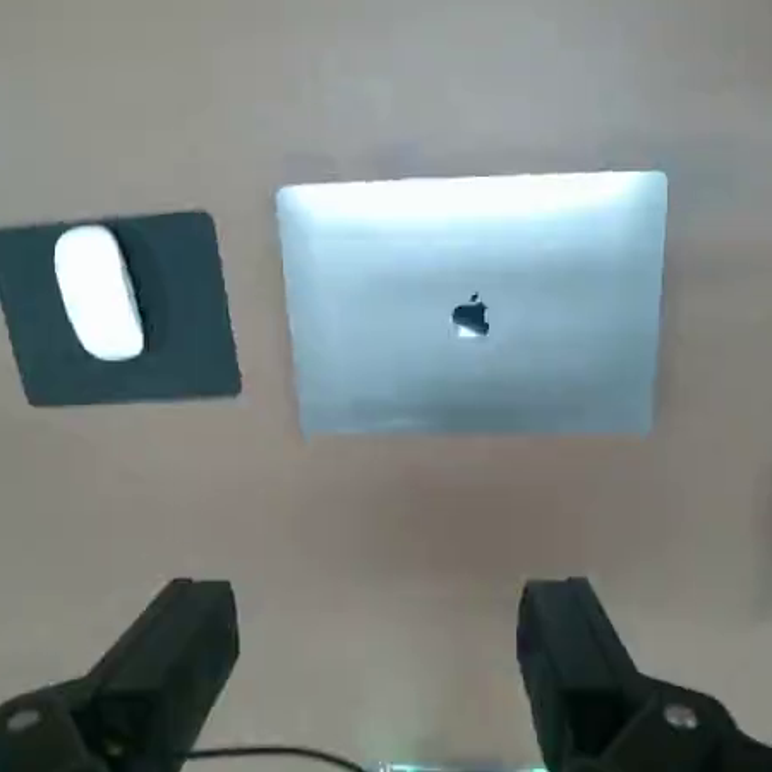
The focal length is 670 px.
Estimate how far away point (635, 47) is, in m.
0.487
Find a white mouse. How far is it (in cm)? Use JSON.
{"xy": [90, 266], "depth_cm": 54.4}
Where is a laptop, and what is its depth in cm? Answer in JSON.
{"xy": [460, 304], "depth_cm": 54.6}
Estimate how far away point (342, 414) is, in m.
0.586
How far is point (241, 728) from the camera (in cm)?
71.3
